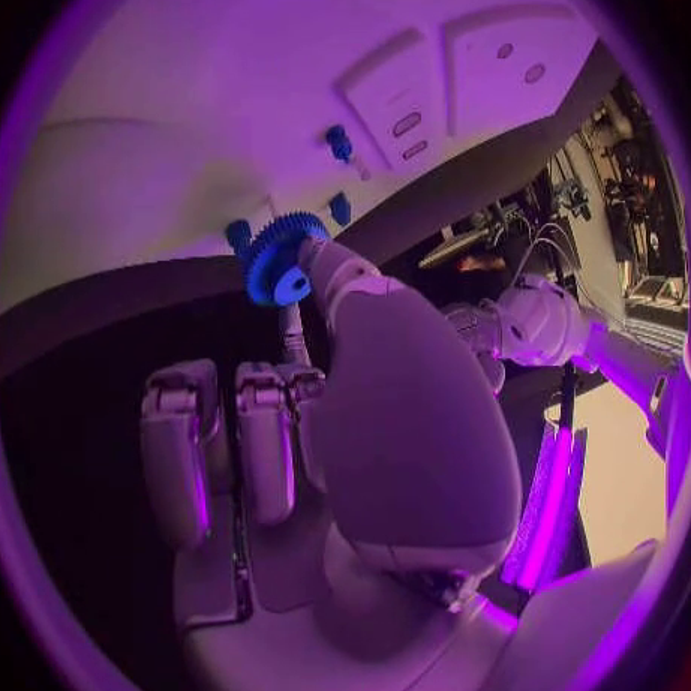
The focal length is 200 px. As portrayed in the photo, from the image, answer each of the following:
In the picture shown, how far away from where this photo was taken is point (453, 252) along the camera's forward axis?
1.375 metres

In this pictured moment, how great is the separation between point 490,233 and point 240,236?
1583 millimetres

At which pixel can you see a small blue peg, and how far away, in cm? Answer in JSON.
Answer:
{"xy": [338, 141], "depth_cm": 10.7}

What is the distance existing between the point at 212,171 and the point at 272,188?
0.172 ft

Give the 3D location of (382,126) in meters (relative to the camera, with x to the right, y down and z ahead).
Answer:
(0.026, -0.122, 0.107)

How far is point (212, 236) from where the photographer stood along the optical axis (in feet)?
0.461

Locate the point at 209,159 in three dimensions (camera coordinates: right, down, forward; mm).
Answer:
(-76, -83, 79)

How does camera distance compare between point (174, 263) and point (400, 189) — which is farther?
point (400, 189)

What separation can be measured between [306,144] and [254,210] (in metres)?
0.065

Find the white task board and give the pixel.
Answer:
[185, 150]

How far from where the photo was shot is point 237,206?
12.9cm

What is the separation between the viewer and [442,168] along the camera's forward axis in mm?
199

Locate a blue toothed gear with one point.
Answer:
(278,257)

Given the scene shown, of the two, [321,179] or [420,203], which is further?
[420,203]

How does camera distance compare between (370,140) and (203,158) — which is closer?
(203,158)

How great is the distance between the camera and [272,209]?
14.4cm

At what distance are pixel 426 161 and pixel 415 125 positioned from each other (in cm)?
6.8

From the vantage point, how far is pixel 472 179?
252mm

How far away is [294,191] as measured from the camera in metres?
0.150

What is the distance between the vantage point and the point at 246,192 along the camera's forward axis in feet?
0.398
